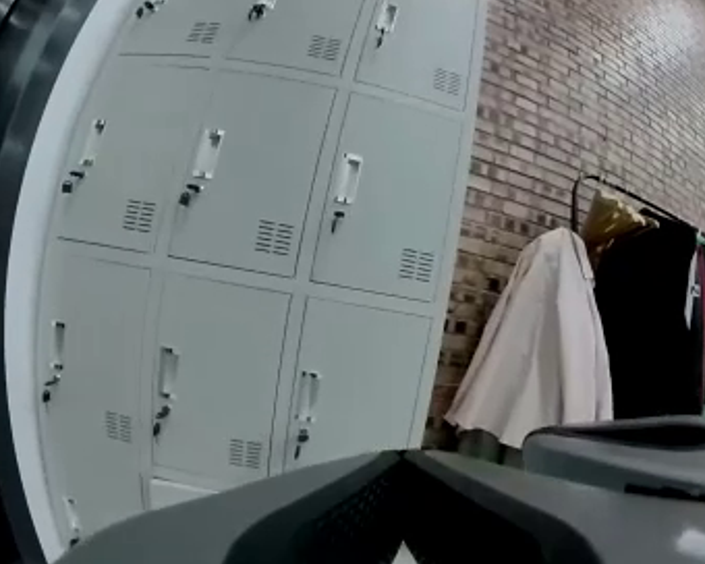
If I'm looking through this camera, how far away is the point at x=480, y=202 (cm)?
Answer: 107.8 cm
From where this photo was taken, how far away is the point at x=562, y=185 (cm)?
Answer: 111.1 cm
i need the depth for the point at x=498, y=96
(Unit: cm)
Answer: 109.0 cm
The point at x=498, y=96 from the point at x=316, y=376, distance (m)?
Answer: 1.247 m
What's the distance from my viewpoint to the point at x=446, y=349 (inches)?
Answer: 41.8 in
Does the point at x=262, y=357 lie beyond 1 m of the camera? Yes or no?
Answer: no
